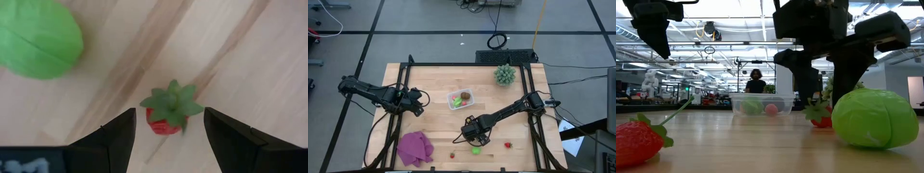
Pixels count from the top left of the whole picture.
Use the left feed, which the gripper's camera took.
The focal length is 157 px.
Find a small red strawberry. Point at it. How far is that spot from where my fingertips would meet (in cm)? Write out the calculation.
Where the fingertips would meet: at (169, 113), depth ~ 10.9 cm
Small red strawberry: at (165, 115), depth ~ 12.3 cm
Ahead = object depth - fingertip depth = 12.3 - 10.9 = 1.4 cm
Right of the fingertips ~ -0.2 cm
Down from the fingertips ~ 0.4 cm
Distance = sqrt(ahead**2 + right**2 + down**2) = sqrt(1.4**2 + (-0.2)**2 + 0.4**2) = 1.5 cm
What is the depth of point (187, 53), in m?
0.122
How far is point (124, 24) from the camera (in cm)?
11.6
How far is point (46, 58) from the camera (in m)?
0.086
